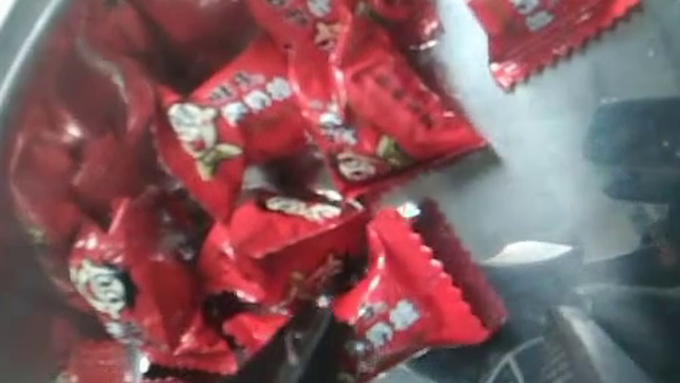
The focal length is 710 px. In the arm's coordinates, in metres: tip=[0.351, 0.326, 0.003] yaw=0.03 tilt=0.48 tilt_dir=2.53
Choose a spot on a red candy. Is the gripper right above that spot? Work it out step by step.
Red candy: pixel (422, 297)
Going straight down, the gripper lands at: (450, 353)
Gap right in the picture ≈ -0.005 m
Gap up in the picture ≈ 0.009 m
Picture right, in the arm's axes = (cos(yaw), sin(yaw)) = (cos(0.03), sin(0.03)) = (1.000, 0.030)
Picture up, in the arm's axes = (-sin(yaw), cos(yaw)) = (-0.030, 1.000)
Move = gap right × picture right + gap up × picture up = -0.005 × (1.000, 0.030) + 0.009 × (-0.030, 1.000) = (-0.005, 0.009) m
New position = tip + move = (0.351, 0.326) + (-0.005, 0.009) = (0.346, 0.335) m
Distance to move = √((-0.005)² + 0.009²) = 0.010 m
Lined up (within 0.02 m)? 0.010 < 0.02, so yes
